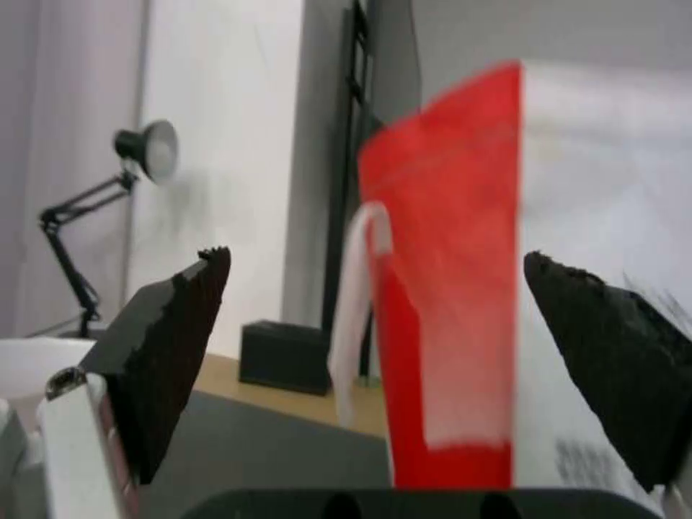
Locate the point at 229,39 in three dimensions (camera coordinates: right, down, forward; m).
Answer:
(-0.336, -0.473, 0.996)

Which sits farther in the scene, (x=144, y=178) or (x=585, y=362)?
(x=144, y=178)

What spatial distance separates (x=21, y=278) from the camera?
1116 millimetres

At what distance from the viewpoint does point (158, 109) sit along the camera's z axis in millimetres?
1063

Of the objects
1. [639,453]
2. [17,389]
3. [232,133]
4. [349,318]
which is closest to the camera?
[639,453]

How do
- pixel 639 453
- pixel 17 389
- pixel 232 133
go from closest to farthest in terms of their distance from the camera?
pixel 639 453 → pixel 17 389 → pixel 232 133

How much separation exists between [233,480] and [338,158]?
2.303 ft

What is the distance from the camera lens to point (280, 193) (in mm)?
943

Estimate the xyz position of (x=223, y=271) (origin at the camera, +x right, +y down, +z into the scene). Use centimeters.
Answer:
(-4.3, 0.3, 12.2)

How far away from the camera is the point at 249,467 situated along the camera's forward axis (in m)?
0.457

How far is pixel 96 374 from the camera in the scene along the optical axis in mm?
73

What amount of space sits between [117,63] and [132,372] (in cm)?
128.4

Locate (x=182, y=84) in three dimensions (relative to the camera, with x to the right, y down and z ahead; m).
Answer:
(-0.493, -0.391, 1.038)

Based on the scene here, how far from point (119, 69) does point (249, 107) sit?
1.501ft

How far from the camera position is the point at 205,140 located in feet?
3.325

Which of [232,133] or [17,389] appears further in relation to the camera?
[232,133]

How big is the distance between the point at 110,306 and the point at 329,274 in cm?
66.5

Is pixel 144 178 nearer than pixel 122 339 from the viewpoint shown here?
No

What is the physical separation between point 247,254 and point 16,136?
2.691 feet

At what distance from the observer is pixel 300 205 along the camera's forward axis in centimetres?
100.3

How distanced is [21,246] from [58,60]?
1.531ft

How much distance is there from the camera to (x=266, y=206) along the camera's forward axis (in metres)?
0.954

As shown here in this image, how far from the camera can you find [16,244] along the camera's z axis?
3.597 feet
